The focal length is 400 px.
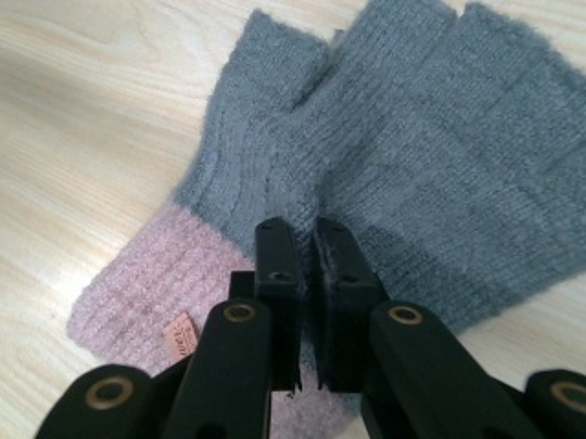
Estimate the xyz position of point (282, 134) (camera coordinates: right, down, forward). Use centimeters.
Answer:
(-0.3, -2.1, 9.7)

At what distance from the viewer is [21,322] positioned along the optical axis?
0.187m

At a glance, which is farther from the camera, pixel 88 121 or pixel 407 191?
pixel 88 121

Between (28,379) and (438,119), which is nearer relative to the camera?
(438,119)

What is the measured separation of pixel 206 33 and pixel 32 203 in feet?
0.411

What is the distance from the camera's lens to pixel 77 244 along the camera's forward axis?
0.189 metres

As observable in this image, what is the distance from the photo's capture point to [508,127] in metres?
0.101

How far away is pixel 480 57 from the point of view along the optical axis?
10.1 cm

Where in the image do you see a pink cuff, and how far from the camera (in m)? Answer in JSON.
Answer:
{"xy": [154, 282], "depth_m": 0.157}

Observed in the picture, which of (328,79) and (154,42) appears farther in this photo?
(154,42)

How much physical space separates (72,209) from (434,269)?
0.566 feet

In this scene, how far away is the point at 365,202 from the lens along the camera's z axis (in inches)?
4.10

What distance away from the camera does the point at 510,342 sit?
157 millimetres

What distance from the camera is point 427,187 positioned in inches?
4.05

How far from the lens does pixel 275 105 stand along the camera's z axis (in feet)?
0.330

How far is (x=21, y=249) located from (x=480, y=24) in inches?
8.53

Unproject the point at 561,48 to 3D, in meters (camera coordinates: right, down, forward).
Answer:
(0.108, -0.069, 0.169)

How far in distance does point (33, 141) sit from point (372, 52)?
18.7cm
